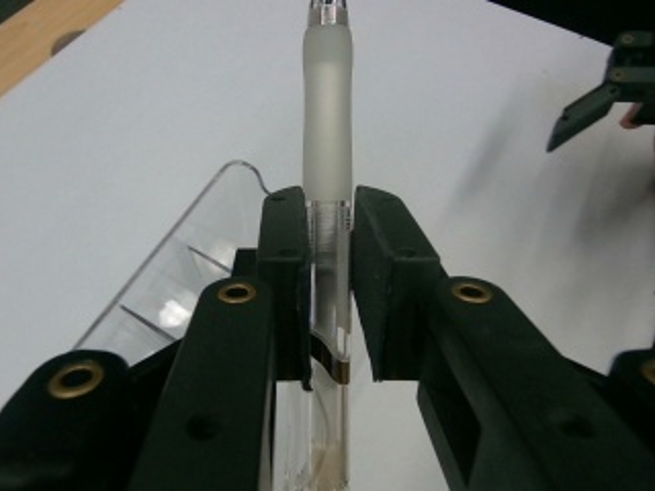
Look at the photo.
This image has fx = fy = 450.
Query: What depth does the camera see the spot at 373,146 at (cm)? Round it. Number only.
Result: 35
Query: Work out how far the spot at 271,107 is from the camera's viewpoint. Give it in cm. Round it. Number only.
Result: 36
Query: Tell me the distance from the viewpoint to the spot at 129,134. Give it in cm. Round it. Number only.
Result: 34
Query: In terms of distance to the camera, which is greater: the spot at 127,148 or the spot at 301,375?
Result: spot at 127,148
